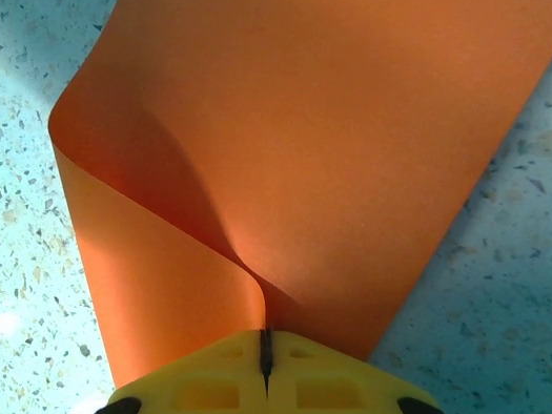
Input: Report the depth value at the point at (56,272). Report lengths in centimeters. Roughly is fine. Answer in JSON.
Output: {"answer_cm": 12}
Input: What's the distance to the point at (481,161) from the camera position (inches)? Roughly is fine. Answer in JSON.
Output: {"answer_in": 3}
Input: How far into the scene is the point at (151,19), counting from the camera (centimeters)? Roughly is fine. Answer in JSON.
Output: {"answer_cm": 10}
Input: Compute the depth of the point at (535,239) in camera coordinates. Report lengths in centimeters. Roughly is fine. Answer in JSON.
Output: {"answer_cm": 8}
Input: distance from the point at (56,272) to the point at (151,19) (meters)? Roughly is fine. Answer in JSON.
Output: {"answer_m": 0.08}
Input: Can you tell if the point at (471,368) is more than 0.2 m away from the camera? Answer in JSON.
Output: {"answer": false}
